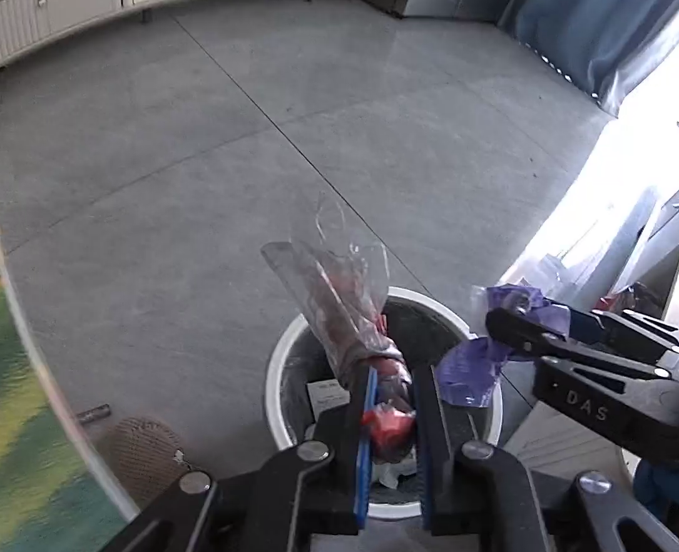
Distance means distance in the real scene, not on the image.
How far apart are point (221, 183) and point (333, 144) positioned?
0.309 meters

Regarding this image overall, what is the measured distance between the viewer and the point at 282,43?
4.050 ft

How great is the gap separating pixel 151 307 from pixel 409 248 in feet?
1.765

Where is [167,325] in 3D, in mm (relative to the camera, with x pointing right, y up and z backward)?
(-308, -86, -631)

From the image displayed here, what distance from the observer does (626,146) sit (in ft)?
4.745

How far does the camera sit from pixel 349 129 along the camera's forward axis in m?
1.003

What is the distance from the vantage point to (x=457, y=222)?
0.886m

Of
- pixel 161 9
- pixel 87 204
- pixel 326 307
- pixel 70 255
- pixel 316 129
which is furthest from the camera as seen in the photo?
pixel 161 9

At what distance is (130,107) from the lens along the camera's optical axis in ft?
3.026

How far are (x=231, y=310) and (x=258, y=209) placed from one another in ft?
0.787

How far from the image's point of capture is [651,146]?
5.134 ft

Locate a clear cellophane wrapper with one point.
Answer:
(336, 292)

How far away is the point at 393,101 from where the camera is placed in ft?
3.708

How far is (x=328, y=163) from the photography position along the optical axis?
91.3cm

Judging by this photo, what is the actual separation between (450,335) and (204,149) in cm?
74.7

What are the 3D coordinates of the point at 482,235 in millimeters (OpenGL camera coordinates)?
(342, 98, -878)

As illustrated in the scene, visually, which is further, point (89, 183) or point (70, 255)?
point (89, 183)
